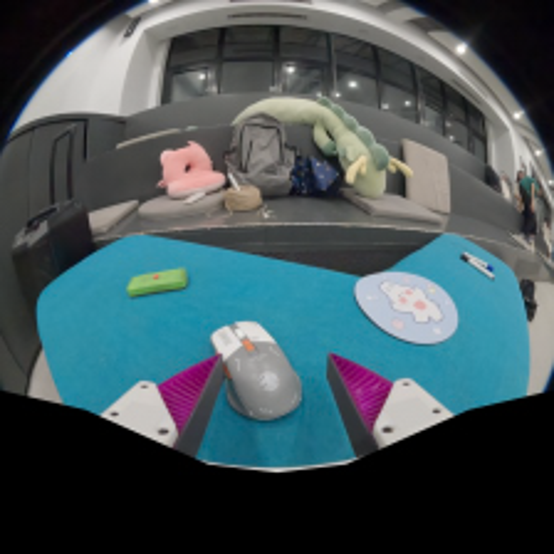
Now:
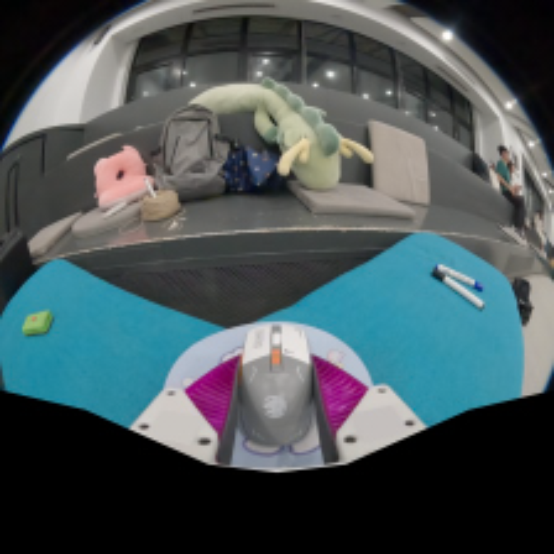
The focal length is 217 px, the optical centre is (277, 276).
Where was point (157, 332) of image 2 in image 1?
[322, 276]
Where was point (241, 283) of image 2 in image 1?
[323, 265]
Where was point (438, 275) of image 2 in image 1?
[464, 258]
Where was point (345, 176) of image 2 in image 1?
[387, 187]
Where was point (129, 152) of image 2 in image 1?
[196, 148]
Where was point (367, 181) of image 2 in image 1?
[401, 192]
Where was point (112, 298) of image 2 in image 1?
[257, 259]
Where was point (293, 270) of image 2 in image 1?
[362, 257]
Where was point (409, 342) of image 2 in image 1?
[456, 286]
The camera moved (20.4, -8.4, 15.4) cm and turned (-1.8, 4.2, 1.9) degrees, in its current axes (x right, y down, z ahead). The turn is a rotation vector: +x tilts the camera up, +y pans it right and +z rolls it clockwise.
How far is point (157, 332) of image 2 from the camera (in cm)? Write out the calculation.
Same point in image 1: (322, 276)
Lens distortion: too large to triangulate
Depth by eye: about 23.5 cm
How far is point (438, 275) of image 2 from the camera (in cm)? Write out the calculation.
Same point in image 1: (464, 258)
Lens distortion: too large to triangulate
Depth by eye: about 34.5 cm
